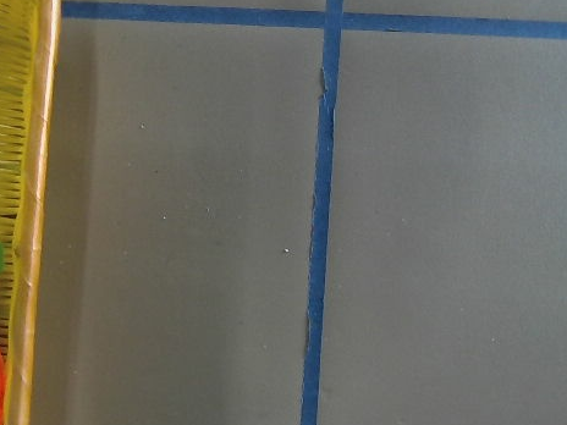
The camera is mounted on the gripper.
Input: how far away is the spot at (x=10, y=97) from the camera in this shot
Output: 34.5 centimeters.
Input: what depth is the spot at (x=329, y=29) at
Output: 34.3 centimeters.
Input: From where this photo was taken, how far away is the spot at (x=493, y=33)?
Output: 34.0 centimeters.
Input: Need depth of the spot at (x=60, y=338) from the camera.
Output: 34.8 centimeters.
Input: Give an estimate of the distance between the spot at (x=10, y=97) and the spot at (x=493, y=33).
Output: 29.2 centimeters.
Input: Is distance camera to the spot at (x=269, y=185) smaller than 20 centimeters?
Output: No.
